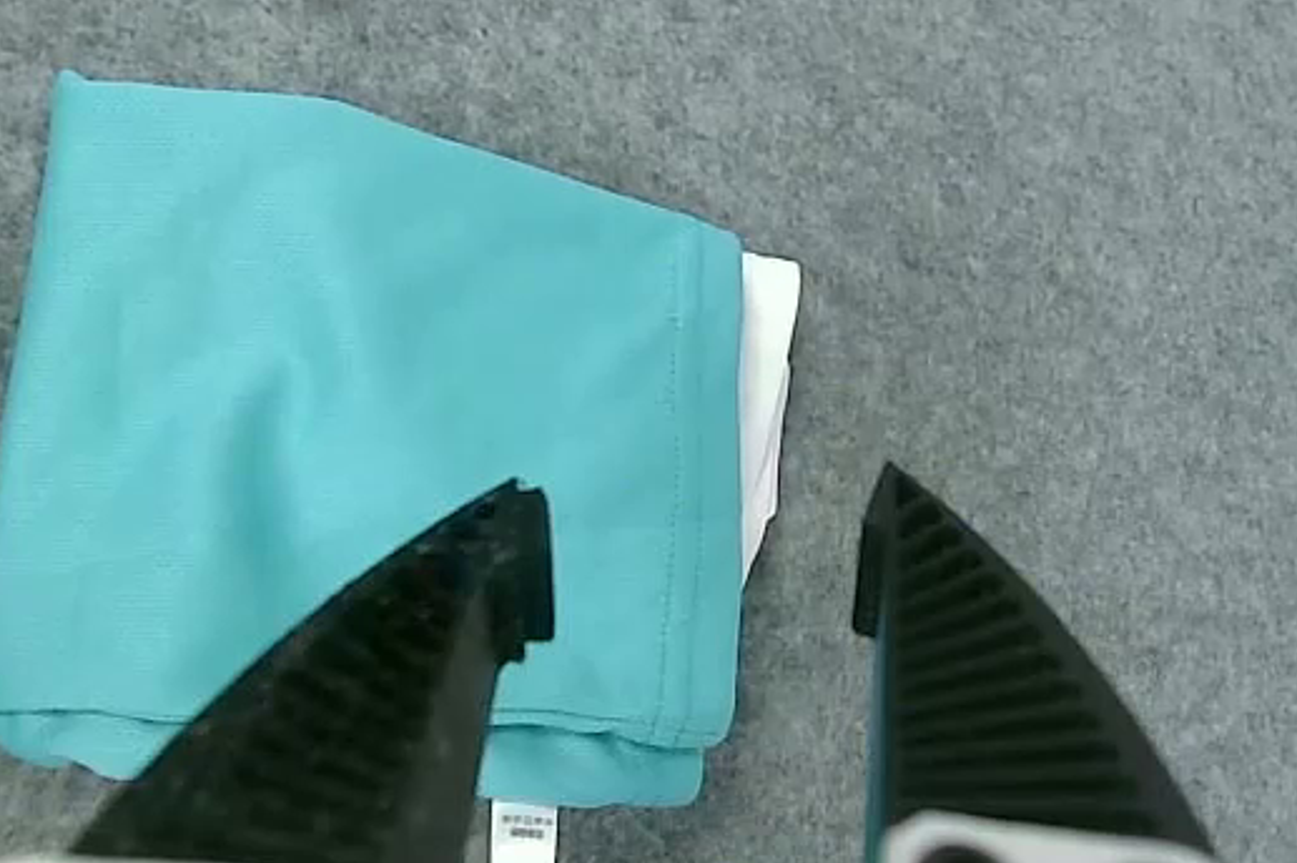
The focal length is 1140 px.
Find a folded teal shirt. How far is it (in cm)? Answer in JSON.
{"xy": [334, 397], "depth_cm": 25.4}
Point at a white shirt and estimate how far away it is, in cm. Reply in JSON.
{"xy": [766, 372], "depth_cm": 31.7}
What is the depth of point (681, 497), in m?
0.270
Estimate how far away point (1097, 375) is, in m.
0.393
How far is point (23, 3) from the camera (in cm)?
28.4
